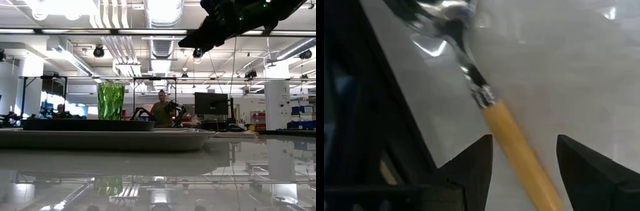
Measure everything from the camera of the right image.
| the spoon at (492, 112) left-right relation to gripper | Left. |
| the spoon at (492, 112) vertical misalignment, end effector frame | Up: 1.8 cm. |
